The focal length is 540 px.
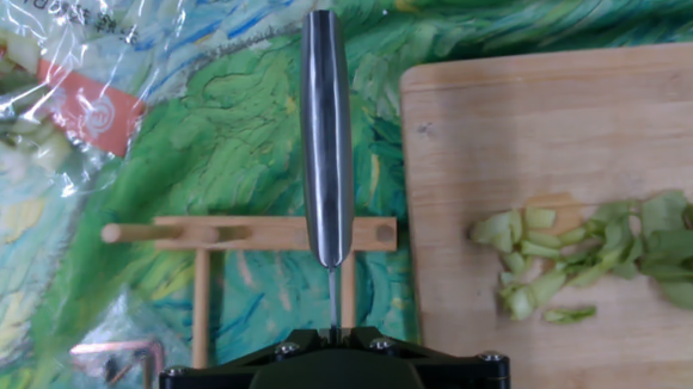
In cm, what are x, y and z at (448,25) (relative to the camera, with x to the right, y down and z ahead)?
(6.7, -11.1, 35.6)

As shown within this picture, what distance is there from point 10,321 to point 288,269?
0.19m

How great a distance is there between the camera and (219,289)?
0.36 m

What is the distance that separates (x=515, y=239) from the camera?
0.34m

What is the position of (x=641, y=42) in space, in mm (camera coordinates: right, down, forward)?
(196, -101, 363)

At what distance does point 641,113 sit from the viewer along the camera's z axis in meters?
0.35

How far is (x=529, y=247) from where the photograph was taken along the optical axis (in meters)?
0.34

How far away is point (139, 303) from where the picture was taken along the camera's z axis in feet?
1.18

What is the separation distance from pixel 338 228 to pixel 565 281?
0.23 metres

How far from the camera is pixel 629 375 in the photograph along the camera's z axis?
1.125 ft

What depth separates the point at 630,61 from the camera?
0.35 meters

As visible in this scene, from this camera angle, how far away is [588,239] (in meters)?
0.34

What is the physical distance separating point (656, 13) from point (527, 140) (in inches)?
4.79

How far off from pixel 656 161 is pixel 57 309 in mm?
401

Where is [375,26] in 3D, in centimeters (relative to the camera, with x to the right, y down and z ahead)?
(2.0, -11.2, 36.2)

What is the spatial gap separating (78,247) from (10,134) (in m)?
0.09

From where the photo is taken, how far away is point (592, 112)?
350 mm

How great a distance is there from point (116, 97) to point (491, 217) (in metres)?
0.26
